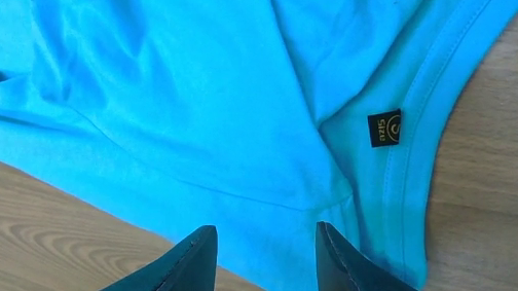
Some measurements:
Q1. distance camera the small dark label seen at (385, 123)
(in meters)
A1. That's 0.205 meters.

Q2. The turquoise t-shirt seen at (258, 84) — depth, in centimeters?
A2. It's roughly 22.7 centimeters from the lens.

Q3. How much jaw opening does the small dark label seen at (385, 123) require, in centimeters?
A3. About 1.5 centimeters.

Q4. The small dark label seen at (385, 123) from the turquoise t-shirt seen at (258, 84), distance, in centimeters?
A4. Best guess: 7.3 centimeters.

